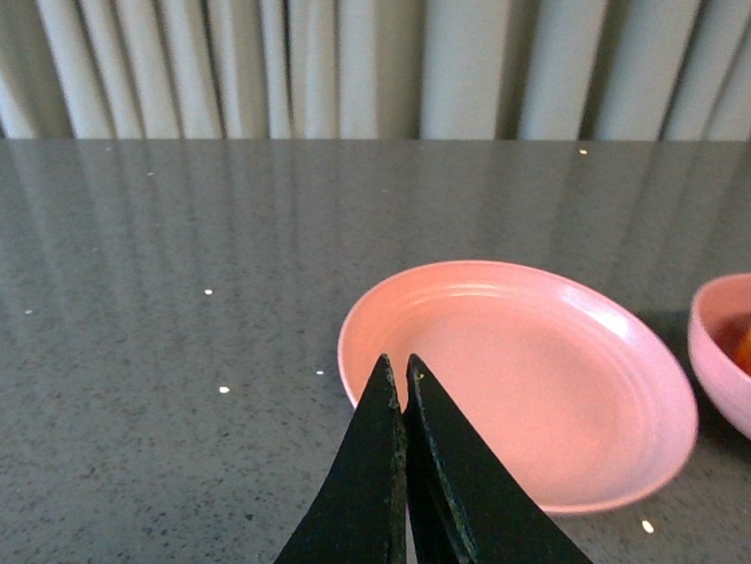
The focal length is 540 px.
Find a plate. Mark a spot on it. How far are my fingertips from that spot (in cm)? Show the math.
Where the fingertips would meet: pixel (386, 363), depth ≈ 10.2 cm
Plate: pixel (576, 395), depth ≈ 31.6 cm
Ahead = object depth - fingertip depth = 31.6 - 10.2 = 21.4 cm
Right of the fingertips ≈ 13.2 cm
Down from the fingertips ≈ 6.5 cm
Total distance = √(ahead² + right² + down²) = √(21.4² + 13.2² + 6.5²) = 26.0 cm
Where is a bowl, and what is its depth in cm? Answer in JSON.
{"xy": [728, 303], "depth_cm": 32.8}
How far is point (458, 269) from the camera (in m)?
0.39
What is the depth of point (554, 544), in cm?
5.9
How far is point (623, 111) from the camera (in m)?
0.68
